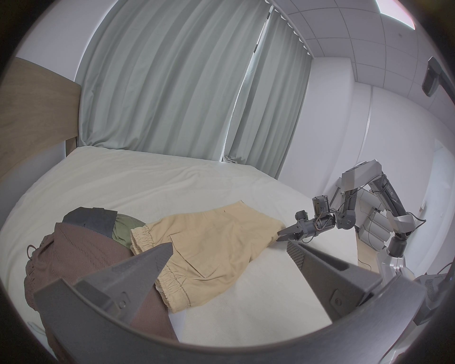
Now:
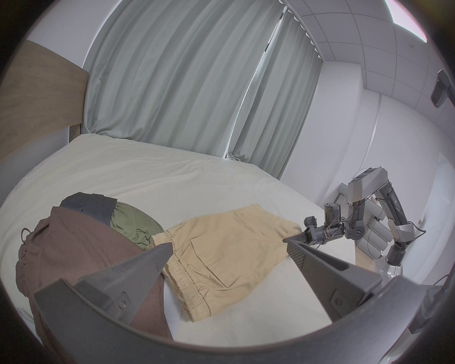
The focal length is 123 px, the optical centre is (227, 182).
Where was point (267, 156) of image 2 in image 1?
[263, 157]
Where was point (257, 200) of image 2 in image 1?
[255, 202]
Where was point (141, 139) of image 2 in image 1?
[137, 148]
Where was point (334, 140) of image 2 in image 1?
[329, 136]
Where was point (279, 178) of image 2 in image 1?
[276, 177]
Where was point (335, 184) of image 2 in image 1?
[333, 179]
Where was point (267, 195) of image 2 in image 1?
[265, 196]
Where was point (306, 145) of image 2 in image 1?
[301, 142]
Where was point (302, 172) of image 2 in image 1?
[299, 170]
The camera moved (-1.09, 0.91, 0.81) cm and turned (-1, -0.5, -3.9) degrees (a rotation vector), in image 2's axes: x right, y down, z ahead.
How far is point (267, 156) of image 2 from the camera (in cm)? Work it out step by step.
Match in image 1: (263, 157)
Lens distortion: small
With the camera's turn undone = (263, 157) rotated by (1, 0.5, 3.9) degrees = (266, 157)
Shift in x = 266 − 267 = -1 px, too small to triangulate
Estimated depth ≈ 183.9 cm
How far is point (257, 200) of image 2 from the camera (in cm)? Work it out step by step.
Match in image 1: (255, 202)
Lens distortion: small
With the camera's turn undone = (255, 202) rotated by (1, 0.5, 3.9) degrees = (255, 202)
Shift in x = 255 − 257 = -2 px, too small to triangulate
Estimated depth ≈ 63.9 cm
